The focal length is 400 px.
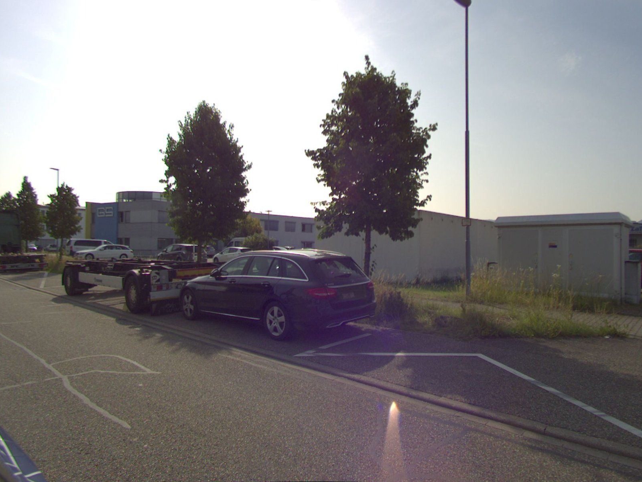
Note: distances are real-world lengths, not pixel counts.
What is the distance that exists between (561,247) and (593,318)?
295 centimetres

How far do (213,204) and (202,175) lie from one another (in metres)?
1.04

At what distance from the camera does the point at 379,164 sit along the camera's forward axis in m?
8.22

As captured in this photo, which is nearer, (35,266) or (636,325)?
(636,325)

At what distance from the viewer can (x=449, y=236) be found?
60.3 feet

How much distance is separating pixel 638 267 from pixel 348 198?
750 cm

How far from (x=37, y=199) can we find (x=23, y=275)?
12092 millimetres

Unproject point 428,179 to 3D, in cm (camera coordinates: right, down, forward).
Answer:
(240, -132, 894)

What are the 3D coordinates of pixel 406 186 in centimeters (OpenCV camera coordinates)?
(188, -115, 879)

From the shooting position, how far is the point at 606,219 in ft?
32.5

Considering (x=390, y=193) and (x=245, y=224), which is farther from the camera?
(x=245, y=224)

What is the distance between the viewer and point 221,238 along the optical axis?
43.9 ft

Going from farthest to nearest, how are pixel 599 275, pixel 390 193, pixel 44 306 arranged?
pixel 44 306 → pixel 599 275 → pixel 390 193

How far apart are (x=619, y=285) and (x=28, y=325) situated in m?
13.3

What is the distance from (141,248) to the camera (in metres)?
49.6

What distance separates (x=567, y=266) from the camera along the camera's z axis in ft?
34.5

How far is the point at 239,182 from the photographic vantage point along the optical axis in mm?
12802

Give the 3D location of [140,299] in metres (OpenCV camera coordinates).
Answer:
(-4.14, 1.30, 9.15)

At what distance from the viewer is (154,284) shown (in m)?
8.99

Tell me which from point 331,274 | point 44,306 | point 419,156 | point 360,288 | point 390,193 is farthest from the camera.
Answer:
point 44,306

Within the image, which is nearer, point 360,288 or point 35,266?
point 360,288

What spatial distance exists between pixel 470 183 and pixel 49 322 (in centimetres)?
1056

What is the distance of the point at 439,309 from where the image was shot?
28.7 ft
